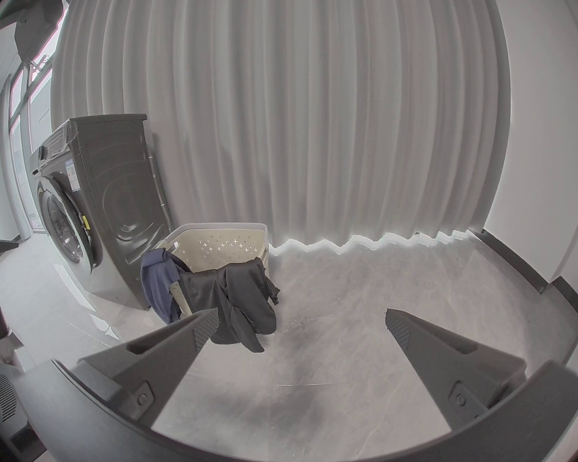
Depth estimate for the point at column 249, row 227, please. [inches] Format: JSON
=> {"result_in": 26.3}
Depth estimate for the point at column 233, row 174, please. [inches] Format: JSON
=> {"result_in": 34.2}
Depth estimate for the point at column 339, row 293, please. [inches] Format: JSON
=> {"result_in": 30.9}
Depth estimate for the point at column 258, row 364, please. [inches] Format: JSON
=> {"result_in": 20.9}
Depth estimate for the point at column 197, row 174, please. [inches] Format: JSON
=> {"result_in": 34.6}
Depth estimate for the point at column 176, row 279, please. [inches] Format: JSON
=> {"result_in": 18.0}
